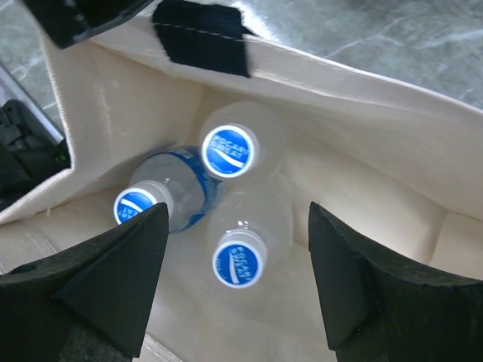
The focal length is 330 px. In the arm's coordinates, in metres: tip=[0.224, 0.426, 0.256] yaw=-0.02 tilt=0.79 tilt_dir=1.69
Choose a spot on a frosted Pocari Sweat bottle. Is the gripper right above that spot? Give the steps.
Frosted Pocari Sweat bottle: pixel (172, 178)
Where the gripper would land: (260, 181)
Error right in the picture ≈ -0.056 m
Error up in the picture ≈ 0.006 m
Picture right, in the arm's axes = (cos(yaw), sin(yaw)) = (cos(-0.02), sin(-0.02)) = (1.000, -0.020)
Picture up, in the arm's axes = (-sin(yaw), cos(yaw)) = (0.020, 1.000)
Move = error right × picture right + error up × picture up = -0.056 × (1.000, -0.020) + 0.006 × (0.020, 1.000) = (-0.056, 0.007) m
Target = tip + move = (0.224, 0.426) + (-0.056, 0.007) = (0.168, 0.433) m
Length of the move = √((-0.056)² + 0.007²) = 0.056 m
Lined up (within 0.02 m)? 0.056 ≥ 0.02, so no
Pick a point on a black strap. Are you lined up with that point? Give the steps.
Black strap: pixel (200, 35)
Where the gripper would land: (260, 181)
Error right in the picture ≈ -0.011 m
Error up in the picture ≈ 0.073 m
Picture right, in the arm's axes = (cos(yaw), sin(yaw)) = (cos(-0.02), sin(-0.02)) = (1.000, -0.020)
Picture up, in the arm's axes = (-sin(yaw), cos(yaw)) = (0.020, 1.000)
Move = error right × picture right + error up × picture up = -0.011 × (1.000, -0.020) + 0.073 × (0.020, 1.000) = (-0.010, 0.073) m
Target = tip + move = (0.224, 0.426) + (-0.010, 0.073) = (0.214, 0.499) m
Length of the move = √((-0.010)² + 0.073²) = 0.074 m
Lined up (within 0.02 m)? 0.074 ≥ 0.02, so no
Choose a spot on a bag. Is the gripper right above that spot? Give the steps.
Bag: pixel (442, 198)
Where the gripper would land: (260, 181)
Error right in the picture ≈ 0.175 m
Error up in the picture ≈ -0.028 m
Picture right, in the arm's axes = (cos(yaw), sin(yaw)) = (cos(-0.02), sin(-0.02)) = (1.000, -0.020)
Picture up, in the arm's axes = (-sin(yaw), cos(yaw)) = (0.020, 1.000)
Move = error right × picture right + error up × picture up = 0.175 × (1.000, -0.020) + (-0.028) × (0.020, 1.000) = (0.174, -0.032) m
Target = tip + move = (0.224, 0.426) + (0.174, -0.032) = (0.398, 0.394) m
Length of the move = √(0.174² + (-0.032)²) = 0.177 m
Lined up (within 0.02 m)? 0.177 ≥ 0.02, so no
